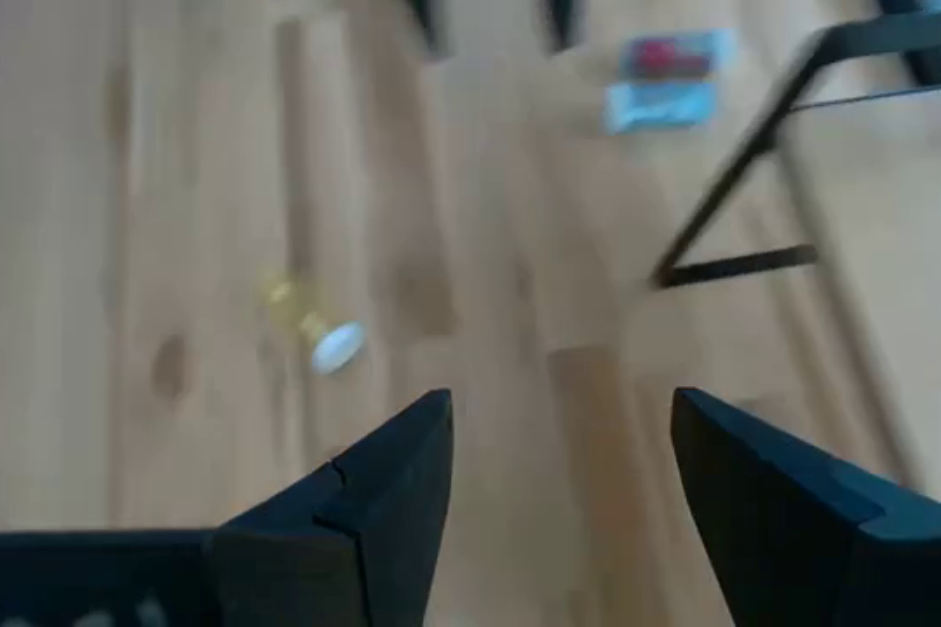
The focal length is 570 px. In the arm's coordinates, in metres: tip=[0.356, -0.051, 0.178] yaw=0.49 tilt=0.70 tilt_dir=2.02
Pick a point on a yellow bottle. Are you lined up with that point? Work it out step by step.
Yellow bottle: at (335, 342)
Going straight down, the gripper lands at: (529, 476)
Gap right in the image ≈ -0.102 m
Gap up in the image ≈ 0.067 m
Image right, in the arm's axes = (cos(yaw), sin(yaw)) = (cos(0.49), sin(0.49)) = (0.882, 0.471)
Image up, in the arm's axes = (-sin(yaw), cos(yaw)) = (-0.471, 0.882)
Move = gap right × image right + gap up × image up = -0.102 × (0.882, 0.471) + 0.067 × (-0.471, 0.882) = (-0.122, 0.011) m
Goal = tip + move = (0.356, -0.051) + (-0.122, 0.011) = (0.234, -0.040) m
Distance to move = √((-0.122)² + 0.011²) = 0.122 m
Lined up (within 0.02 m)? 0.122 ≥ 0.02, so no
